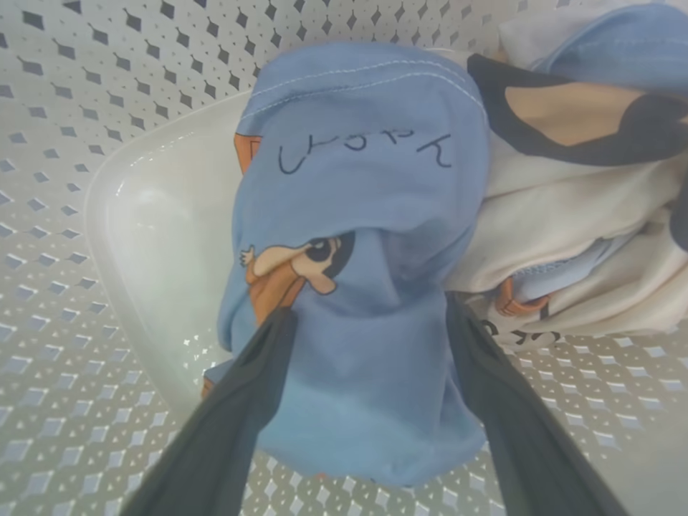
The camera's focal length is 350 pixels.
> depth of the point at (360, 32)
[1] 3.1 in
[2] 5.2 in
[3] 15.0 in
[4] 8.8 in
2
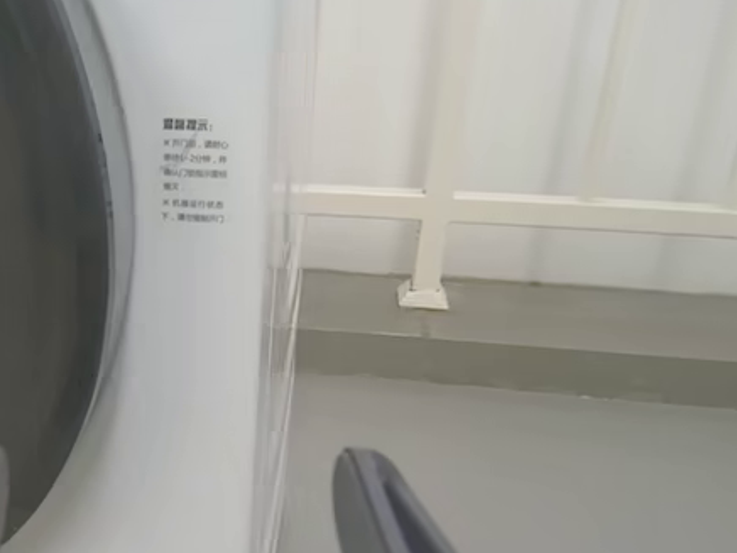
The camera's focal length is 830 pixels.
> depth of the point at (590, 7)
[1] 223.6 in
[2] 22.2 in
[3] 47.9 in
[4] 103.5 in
3
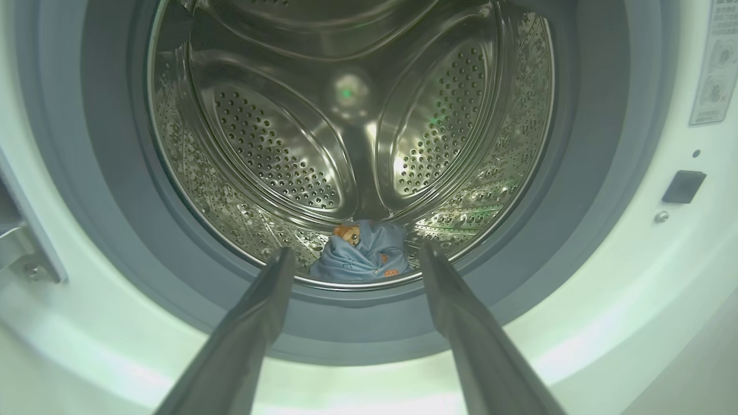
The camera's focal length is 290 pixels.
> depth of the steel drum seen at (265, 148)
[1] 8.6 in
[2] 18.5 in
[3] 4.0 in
2
